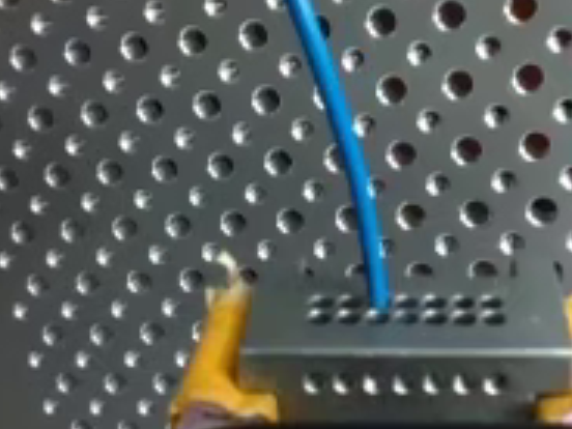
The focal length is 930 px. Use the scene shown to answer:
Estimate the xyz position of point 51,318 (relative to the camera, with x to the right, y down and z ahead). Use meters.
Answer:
(-0.084, 0.037, 0.351)

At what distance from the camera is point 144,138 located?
308 millimetres

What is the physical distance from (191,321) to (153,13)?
4.18 inches

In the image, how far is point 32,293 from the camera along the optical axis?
0.350 m

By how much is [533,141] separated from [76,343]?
0.183m

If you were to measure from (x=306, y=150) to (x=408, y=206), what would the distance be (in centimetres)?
3.6

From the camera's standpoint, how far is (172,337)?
336 mm

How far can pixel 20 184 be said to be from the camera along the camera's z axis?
1.091 feet

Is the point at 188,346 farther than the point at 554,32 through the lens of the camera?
Yes

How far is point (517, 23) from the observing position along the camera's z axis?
251mm

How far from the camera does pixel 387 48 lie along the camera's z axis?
267mm

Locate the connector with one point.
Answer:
(408, 331)

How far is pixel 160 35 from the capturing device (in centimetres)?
29.2

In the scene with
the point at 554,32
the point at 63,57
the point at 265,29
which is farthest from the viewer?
the point at 63,57

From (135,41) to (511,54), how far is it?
11.8cm

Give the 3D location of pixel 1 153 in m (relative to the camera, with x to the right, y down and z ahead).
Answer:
(-0.095, -0.021, 0.330)

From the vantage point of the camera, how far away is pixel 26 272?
34.7 centimetres

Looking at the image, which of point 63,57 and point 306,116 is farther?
point 63,57
